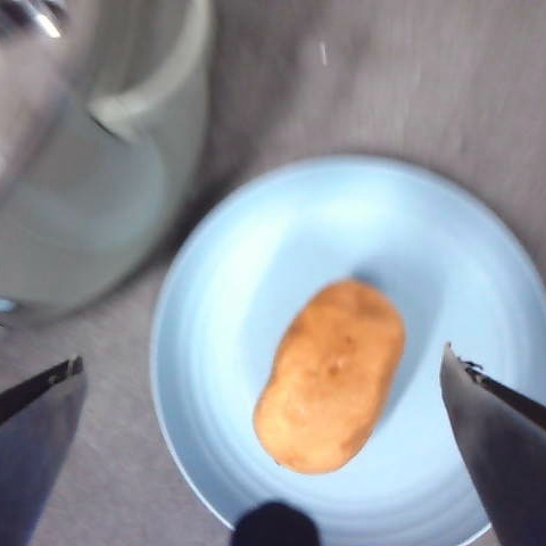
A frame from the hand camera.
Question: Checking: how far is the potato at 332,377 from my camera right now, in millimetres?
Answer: 228 millimetres

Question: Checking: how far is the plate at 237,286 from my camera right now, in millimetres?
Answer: 291 millimetres

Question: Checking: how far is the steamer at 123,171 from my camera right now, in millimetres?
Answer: 226 millimetres

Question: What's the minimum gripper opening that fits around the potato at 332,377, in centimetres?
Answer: 5.4 centimetres

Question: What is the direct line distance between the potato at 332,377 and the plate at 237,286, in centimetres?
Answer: 8.7 centimetres

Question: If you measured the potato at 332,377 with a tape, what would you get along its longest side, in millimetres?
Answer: 94 millimetres

